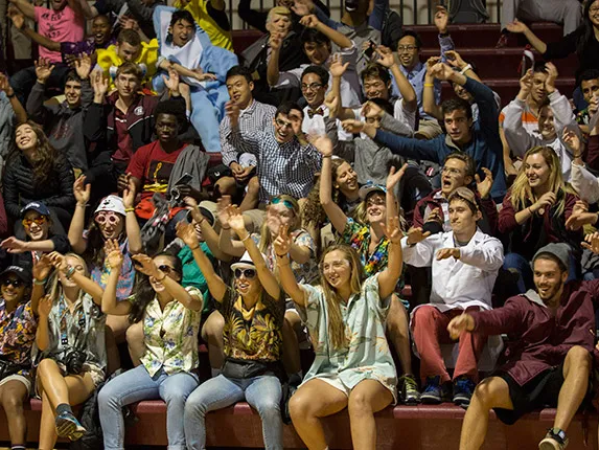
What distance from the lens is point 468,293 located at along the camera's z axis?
6644mm

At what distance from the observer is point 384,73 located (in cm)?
837

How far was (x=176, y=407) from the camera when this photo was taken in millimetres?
6541

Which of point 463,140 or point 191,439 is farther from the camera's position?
point 463,140

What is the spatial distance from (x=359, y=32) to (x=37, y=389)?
3.97 meters

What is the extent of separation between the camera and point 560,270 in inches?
251

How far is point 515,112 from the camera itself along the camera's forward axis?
26.5 feet

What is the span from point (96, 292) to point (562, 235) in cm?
260

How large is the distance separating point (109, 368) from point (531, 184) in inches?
102

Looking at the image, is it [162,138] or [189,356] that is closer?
[189,356]

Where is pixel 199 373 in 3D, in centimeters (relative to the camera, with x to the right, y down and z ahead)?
(-57, 83, 715)

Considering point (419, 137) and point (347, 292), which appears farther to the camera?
point (419, 137)

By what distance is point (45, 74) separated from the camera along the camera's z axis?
9579mm

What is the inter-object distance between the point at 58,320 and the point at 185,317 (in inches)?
29.1

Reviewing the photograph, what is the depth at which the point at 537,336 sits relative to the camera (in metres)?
6.35

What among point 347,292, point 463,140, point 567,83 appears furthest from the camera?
point 567,83

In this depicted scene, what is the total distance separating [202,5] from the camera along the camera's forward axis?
9.86 meters

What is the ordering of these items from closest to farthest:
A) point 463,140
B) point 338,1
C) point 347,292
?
point 347,292 < point 463,140 < point 338,1

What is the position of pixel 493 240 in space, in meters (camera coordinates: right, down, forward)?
(1.02, 0.08, 6.64)

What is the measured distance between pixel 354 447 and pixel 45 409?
1686 millimetres

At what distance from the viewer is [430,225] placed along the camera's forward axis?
699 centimetres

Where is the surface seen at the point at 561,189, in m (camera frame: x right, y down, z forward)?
(1.48, -0.20, 7.15)

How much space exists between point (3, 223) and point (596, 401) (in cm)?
378
